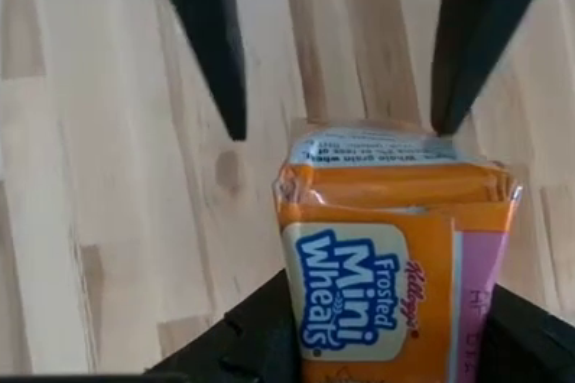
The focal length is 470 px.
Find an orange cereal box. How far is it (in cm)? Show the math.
Location: (398, 208)
Opposite edges: (291, 289), (490, 291)
Size in the image = √((490 − 291)² + (291 − 289)²) = 199 px
Physical size ≈ 3.3 cm
Depth = focal length × physical size ÷ size in the image = 470 × 3.3 ÷ 199 = 7.8 cm
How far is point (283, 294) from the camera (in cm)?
8.5
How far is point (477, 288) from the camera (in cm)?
7.6
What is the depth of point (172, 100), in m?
0.346
